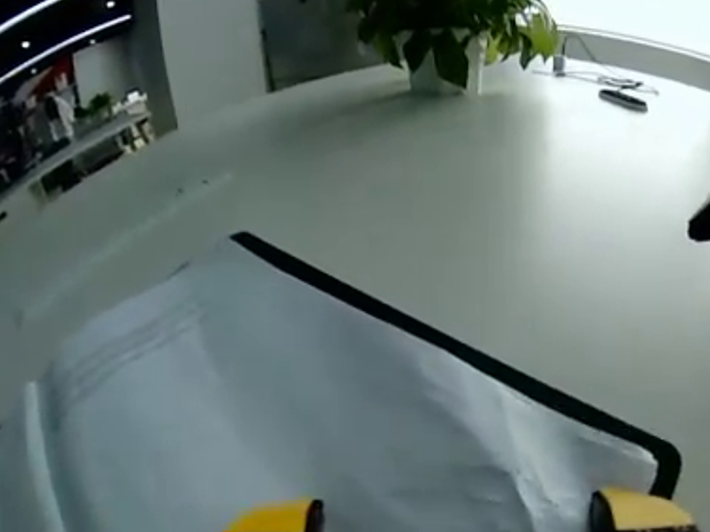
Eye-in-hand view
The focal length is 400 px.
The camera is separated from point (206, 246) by 31 centimeters.
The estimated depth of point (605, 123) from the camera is 46 centimeters.
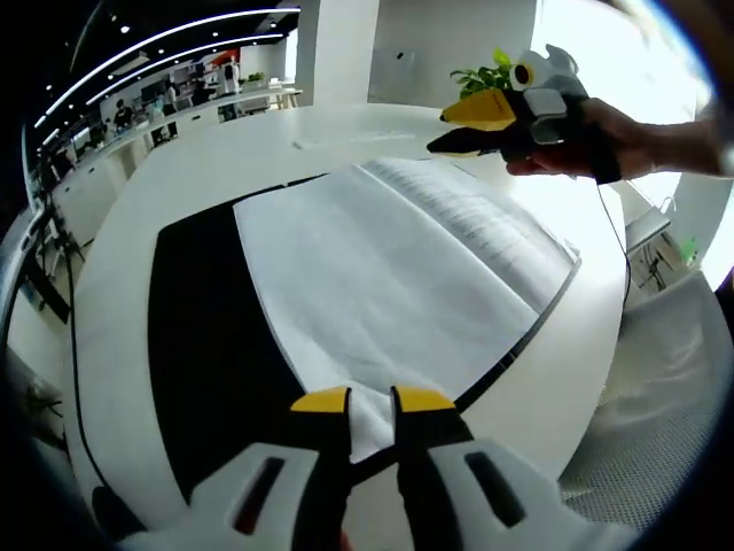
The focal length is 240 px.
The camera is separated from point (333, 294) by 18 centimeters.
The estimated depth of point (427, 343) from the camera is 16 centimeters.
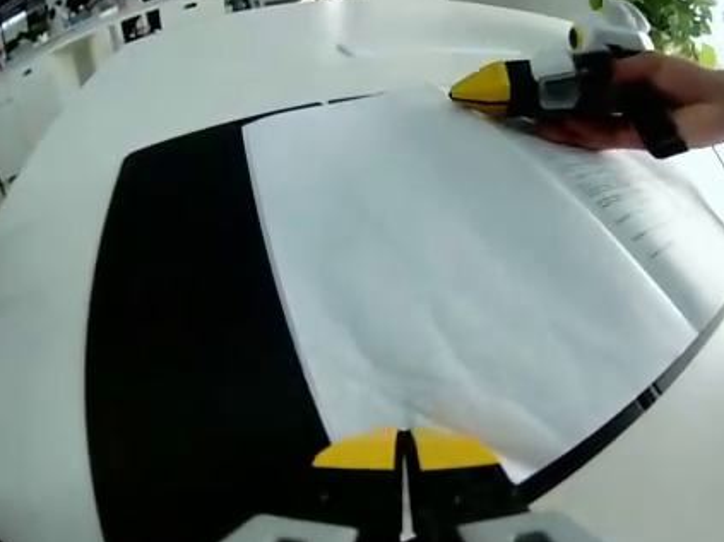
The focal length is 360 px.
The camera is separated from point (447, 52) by 43 centimeters.
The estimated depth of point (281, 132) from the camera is 26 centimeters.
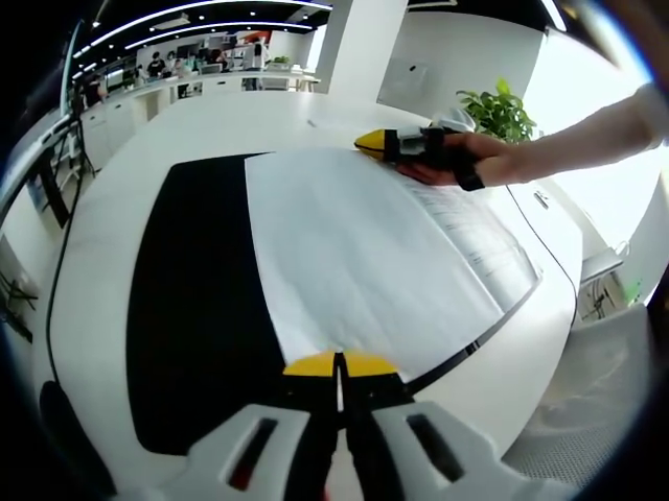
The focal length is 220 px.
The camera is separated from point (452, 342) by 14 centimeters.
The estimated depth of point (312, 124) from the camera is 42 centimeters.
